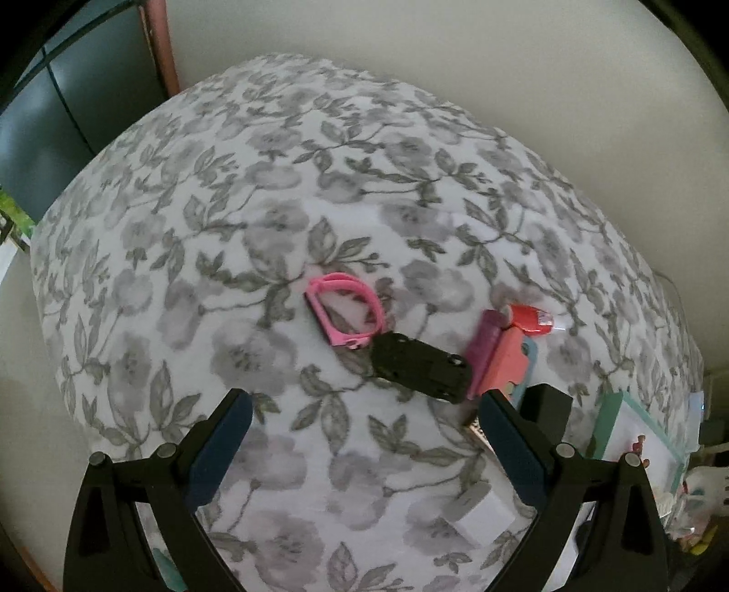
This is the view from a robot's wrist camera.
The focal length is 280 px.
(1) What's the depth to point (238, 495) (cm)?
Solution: 16.6 cm
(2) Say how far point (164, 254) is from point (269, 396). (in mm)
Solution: 183 mm
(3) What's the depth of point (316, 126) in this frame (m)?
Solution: 0.311 m
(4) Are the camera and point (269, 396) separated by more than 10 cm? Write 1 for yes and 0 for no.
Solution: 1
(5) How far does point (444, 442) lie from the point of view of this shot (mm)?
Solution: 195 mm
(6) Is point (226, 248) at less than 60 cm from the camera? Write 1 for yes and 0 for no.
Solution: 1
